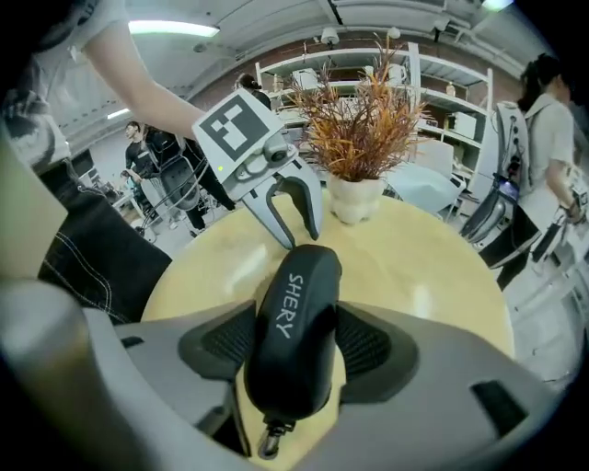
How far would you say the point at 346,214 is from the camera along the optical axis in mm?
236

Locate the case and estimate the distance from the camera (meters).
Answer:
[295, 322], 0.095 meters

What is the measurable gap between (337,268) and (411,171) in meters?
0.960

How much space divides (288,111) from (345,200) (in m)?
2.076

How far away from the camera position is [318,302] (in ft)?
0.351

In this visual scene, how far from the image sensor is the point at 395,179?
62.6cm

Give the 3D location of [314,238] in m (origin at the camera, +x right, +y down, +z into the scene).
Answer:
(0.028, 0.009, 0.195)

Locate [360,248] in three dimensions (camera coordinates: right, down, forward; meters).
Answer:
(0.103, 0.026, 0.204)

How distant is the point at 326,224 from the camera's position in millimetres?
259

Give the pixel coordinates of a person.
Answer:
(552, 120)

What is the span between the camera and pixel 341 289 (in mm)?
159

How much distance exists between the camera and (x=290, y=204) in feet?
1.107

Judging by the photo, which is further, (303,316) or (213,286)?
(213,286)

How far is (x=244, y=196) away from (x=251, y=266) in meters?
0.107

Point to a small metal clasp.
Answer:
(268,440)

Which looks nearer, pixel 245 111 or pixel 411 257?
pixel 245 111

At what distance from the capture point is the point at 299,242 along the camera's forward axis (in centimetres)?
23.4

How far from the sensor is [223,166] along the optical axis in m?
0.121

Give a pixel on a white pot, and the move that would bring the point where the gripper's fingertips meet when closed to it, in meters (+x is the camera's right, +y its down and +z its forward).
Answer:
(354,199), offset (0.104, -0.106, 0.104)

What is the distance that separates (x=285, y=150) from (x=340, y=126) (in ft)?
0.282

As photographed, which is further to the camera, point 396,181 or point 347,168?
point 396,181
